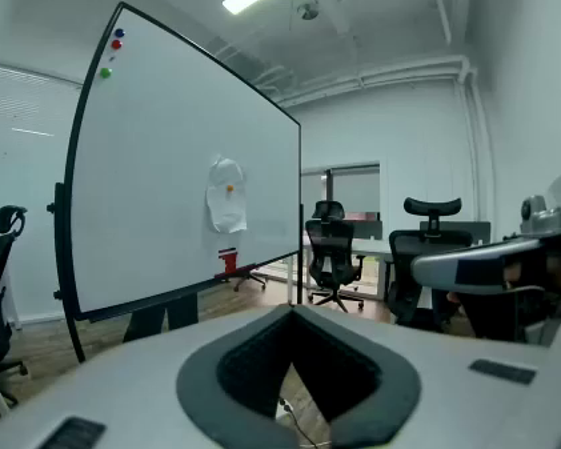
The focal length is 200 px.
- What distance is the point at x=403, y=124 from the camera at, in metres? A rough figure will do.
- The camera is 2.12 m from the point at x=403, y=124.
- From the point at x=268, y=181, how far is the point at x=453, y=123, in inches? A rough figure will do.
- 98 in
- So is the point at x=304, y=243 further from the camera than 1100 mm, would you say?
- Yes.
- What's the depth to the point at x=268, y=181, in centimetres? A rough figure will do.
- Somewhere near 102 cm.
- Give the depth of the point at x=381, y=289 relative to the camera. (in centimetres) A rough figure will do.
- Estimated at 235 cm.
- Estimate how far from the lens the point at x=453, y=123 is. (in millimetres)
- Around 1764 mm.
